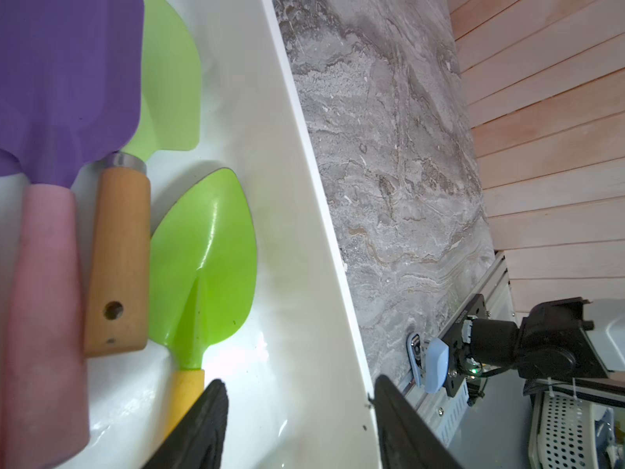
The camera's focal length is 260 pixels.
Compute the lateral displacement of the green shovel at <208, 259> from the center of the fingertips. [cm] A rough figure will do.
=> Left 6 centimeters
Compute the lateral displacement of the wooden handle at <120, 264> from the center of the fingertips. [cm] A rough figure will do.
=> Left 8 centimeters
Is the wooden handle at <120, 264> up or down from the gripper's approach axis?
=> Up
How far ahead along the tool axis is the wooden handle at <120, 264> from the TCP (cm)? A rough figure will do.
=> 3 centimeters
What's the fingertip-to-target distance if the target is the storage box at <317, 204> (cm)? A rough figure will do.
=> 8 centimeters
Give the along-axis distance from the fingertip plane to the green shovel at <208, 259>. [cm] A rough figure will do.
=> 7 centimeters
